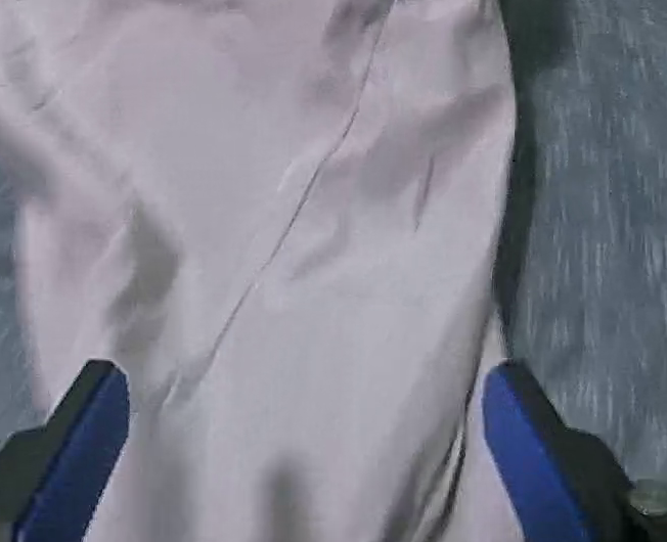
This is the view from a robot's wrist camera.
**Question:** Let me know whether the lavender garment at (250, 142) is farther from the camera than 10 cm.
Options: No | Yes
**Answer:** Yes

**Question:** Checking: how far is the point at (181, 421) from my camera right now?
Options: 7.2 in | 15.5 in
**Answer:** 7.2 in

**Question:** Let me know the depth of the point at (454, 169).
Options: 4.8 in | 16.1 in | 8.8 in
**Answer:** 8.8 in

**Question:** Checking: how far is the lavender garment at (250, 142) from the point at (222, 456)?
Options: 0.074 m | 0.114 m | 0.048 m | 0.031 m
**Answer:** 0.114 m

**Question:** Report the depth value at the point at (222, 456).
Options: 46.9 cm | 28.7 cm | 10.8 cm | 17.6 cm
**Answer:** 17.6 cm

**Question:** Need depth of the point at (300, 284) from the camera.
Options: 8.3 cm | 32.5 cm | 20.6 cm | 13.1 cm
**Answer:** 20.6 cm

